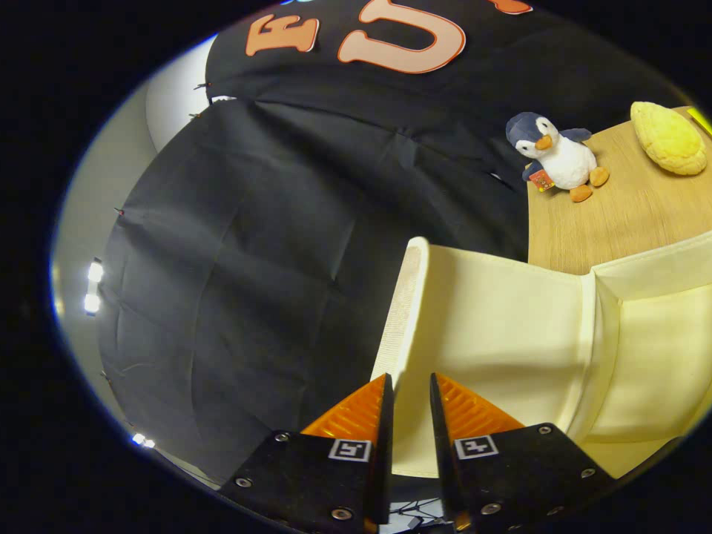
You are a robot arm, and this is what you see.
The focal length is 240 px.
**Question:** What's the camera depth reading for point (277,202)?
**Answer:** 27.4 in.

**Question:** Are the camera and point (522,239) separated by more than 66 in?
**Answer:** No.

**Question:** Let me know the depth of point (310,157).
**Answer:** 28.5 in.

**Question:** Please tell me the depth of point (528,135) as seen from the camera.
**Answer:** 10.8 in.

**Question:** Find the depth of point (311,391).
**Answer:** 24.7 in.

